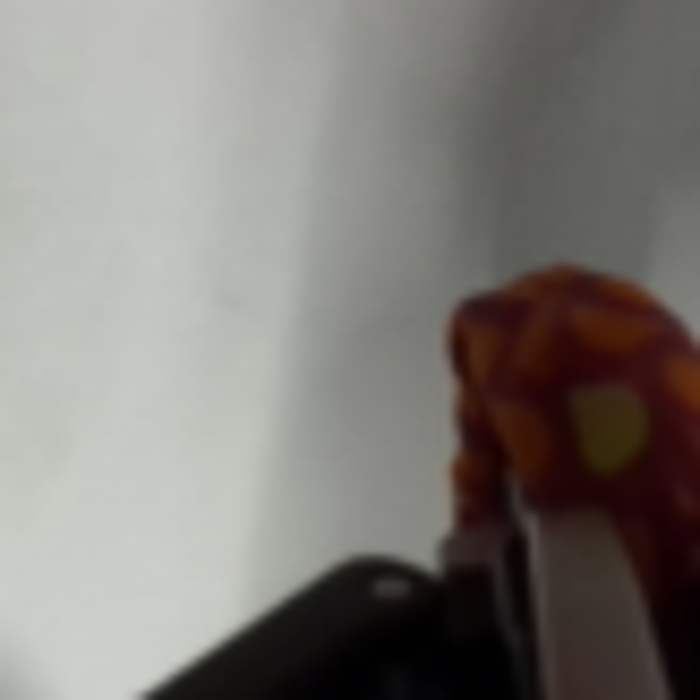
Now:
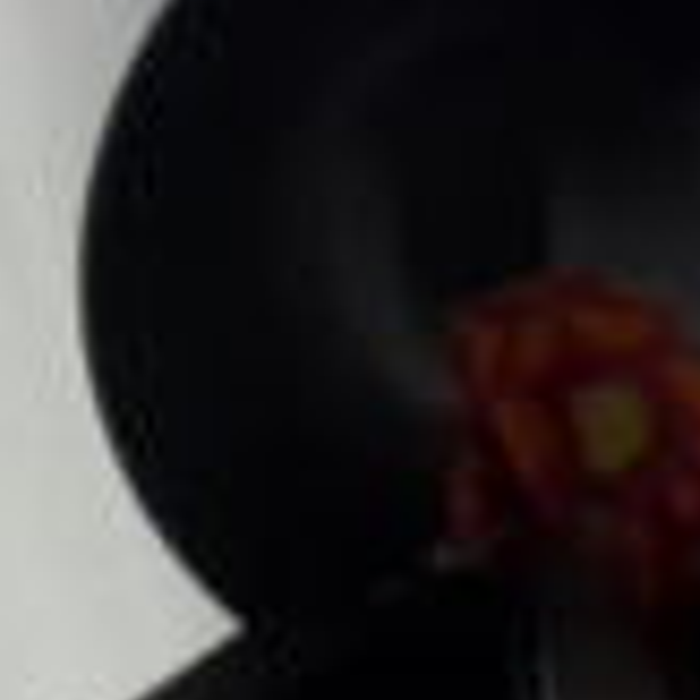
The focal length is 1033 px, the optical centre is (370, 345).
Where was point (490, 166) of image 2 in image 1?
out of view
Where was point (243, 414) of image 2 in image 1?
out of view
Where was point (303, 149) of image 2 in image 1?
out of view
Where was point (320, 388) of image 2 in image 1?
out of view
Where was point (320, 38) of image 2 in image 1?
out of view
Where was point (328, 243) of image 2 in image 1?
out of view
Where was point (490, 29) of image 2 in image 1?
out of view
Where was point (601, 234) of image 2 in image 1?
out of view
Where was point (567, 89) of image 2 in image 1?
out of view
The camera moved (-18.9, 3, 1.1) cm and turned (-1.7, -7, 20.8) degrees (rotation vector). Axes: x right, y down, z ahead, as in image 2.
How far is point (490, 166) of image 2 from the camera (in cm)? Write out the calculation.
Match in image 1: out of view, so can't triangulate
Depth by eye ≈ 23.2 cm
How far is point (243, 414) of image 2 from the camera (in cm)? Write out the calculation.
Match in image 1: out of view, so can't triangulate
Depth by eye ≈ 22.0 cm
